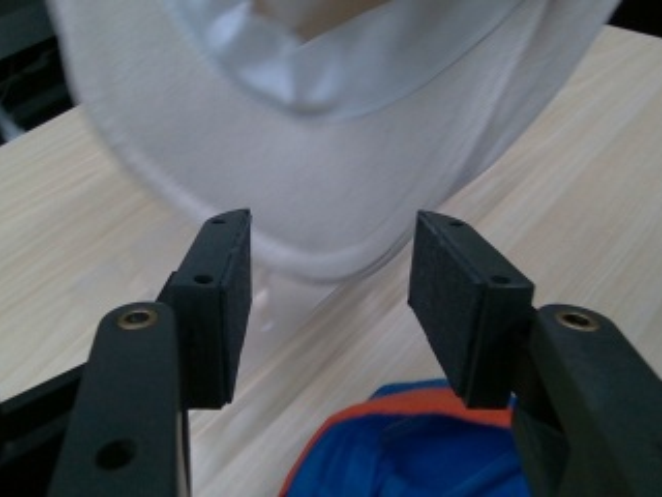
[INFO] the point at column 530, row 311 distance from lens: 8.1 cm
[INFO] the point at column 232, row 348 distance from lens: 8.5 cm
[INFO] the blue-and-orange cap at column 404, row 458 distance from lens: 20.8 cm
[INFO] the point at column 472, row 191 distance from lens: 33.0 cm
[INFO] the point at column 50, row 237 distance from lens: 32.6 cm
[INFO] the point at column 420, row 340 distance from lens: 25.9 cm
